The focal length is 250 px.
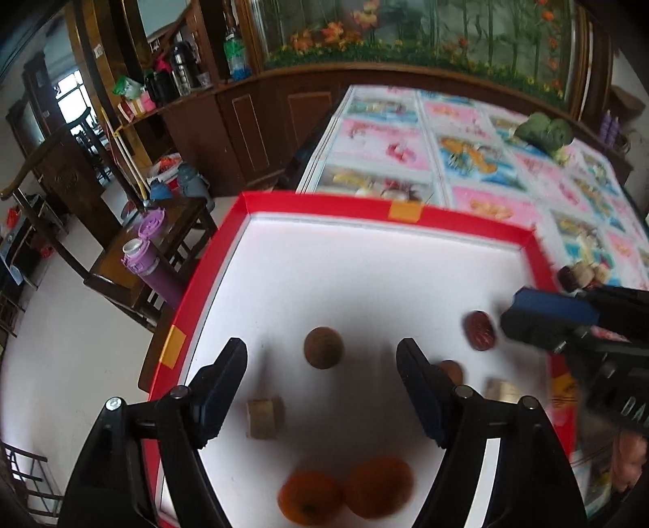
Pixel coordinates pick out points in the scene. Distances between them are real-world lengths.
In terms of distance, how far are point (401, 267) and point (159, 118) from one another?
6.621 feet

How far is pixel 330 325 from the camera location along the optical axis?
0.155m

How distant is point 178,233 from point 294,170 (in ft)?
1.808

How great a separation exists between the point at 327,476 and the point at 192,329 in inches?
4.79

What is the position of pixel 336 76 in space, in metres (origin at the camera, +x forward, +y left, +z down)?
(0.929, -0.071, -0.959)

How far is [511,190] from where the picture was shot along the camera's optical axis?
0.771ft

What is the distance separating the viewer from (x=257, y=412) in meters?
0.110

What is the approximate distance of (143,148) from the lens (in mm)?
1313

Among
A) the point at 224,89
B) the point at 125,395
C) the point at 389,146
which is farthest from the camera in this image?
the point at 224,89

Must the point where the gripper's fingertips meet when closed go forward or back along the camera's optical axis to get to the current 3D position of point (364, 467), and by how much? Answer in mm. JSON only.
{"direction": "back", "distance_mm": 42}

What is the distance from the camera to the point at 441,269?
17.4 cm

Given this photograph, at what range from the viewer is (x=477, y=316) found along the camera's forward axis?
0.140 meters

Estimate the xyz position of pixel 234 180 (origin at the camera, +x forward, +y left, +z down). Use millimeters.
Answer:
(1413, 542, -582)

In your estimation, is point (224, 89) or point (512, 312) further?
point (224, 89)

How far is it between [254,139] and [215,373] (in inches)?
57.28

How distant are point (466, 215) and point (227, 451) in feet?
0.770

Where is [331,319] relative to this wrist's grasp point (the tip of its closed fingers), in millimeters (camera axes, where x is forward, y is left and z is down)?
(27, -6, -6)

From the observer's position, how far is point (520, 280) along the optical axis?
162mm

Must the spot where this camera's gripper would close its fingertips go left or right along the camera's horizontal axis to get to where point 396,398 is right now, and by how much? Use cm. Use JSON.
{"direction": "right", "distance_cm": 4.3}

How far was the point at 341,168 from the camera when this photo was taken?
25.9 cm

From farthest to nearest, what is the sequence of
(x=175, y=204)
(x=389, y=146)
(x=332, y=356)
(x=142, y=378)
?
(x=175, y=204)
(x=142, y=378)
(x=389, y=146)
(x=332, y=356)

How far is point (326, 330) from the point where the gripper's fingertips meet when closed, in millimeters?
8

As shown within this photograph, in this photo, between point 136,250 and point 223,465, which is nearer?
point 223,465

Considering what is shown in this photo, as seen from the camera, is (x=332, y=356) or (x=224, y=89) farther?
(x=224, y=89)

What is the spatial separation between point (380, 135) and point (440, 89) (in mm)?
1003

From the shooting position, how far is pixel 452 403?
6.7cm

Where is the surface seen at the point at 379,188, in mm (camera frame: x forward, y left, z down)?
(243, -60, -89)
